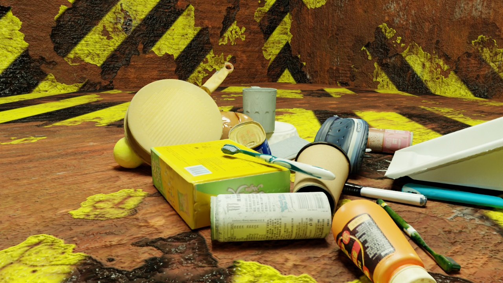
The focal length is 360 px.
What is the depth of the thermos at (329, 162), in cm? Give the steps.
Edges: (310, 143), (333, 214)
Real size parallel to the image plane ≈ 11.4 cm
Size in pixels = √((333 - 310)² + (214 - 143)²) = 75 px
Distance from the camera = focal length × real size / size in pixels = 360 × 11.4 / 75 = 54.7 cm
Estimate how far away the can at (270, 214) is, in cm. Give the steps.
Edges: (210, 218), (331, 213)
Real size parallel to the image plane ≈ 15.1 cm
Size in pixels = √((331 - 210)² + (218 - 213)²) = 121 px
Distance from the camera = focal length × real size / size in pixels = 360 × 15.1 / 121 = 44.9 cm
